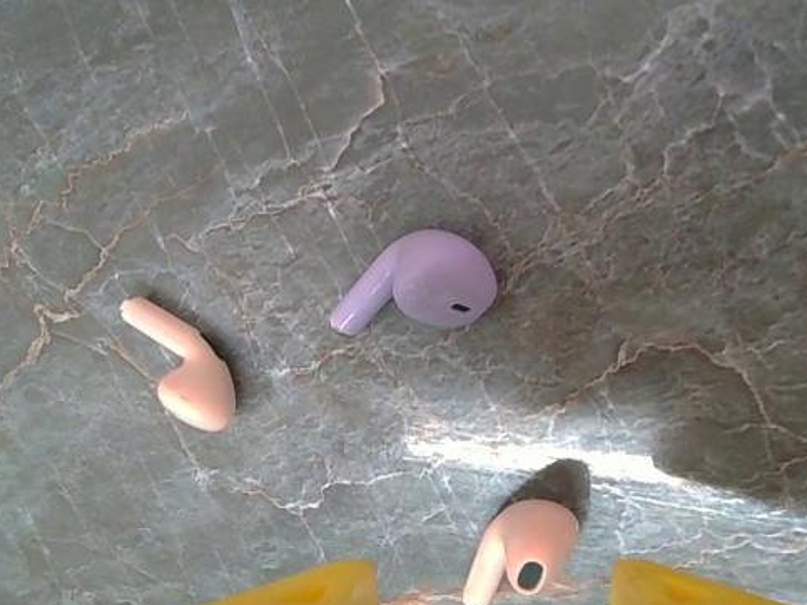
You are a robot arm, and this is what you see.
Putting the salmon-pink earbud at (184, 373) into the spot the lilac earbud at (426, 278) currently occupies means moving it which way in the image, left or right?
Answer: Right.
If you edit the photo so the lilac earbud at (426, 278) and the salmon-pink earbud at (184, 373) trade places, would the salmon-pink earbud at (184, 373) then be on the left or right of the lilac earbud at (426, 278)?
Answer: Right.
